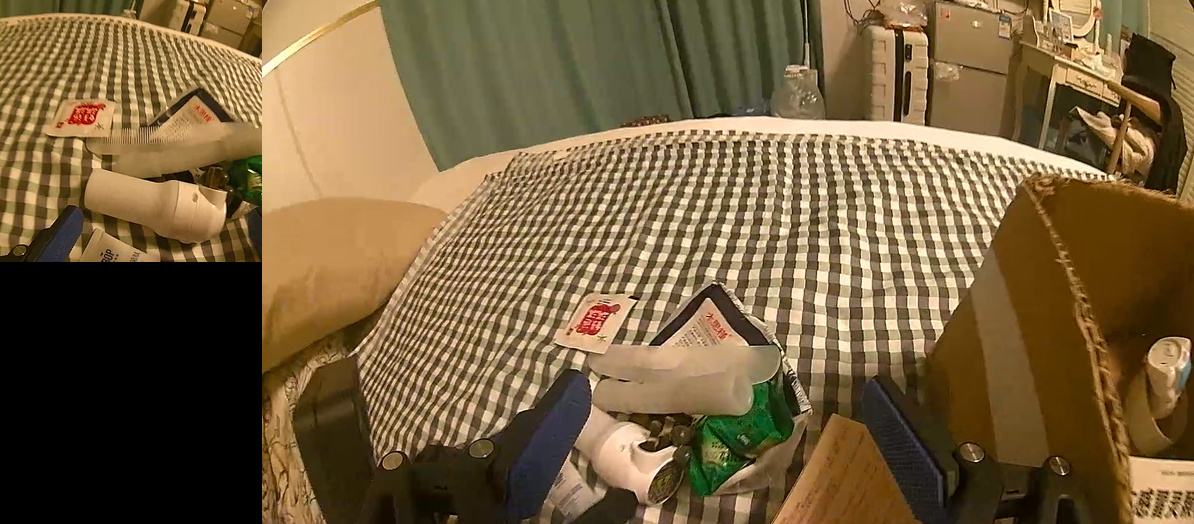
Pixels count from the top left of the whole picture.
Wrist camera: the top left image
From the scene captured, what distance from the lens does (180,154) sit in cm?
15.5

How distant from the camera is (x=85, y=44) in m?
0.329

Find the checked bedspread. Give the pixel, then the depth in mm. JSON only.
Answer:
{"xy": [9, 73], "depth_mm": 251}

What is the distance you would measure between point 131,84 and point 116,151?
11.8 centimetres

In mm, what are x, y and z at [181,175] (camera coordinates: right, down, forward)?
(42, 37, 161)

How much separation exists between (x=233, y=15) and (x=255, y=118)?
63.31 inches

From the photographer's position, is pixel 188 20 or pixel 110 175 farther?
pixel 188 20

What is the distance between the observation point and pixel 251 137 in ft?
0.454

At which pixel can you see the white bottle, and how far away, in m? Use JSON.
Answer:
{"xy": [160, 205], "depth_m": 0.122}

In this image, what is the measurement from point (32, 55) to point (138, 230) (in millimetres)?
302

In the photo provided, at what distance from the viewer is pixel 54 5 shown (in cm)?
164.9

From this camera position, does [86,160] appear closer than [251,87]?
Yes

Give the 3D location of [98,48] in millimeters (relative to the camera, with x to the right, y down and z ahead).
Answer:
(-58, -139, 321)

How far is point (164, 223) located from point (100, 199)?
1.79 inches

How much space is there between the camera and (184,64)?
0.338 meters

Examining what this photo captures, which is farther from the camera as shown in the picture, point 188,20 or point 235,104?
point 188,20

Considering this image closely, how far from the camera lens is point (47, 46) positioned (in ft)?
1.026

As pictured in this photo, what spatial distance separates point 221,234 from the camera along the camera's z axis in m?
0.140

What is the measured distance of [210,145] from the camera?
0.151 metres
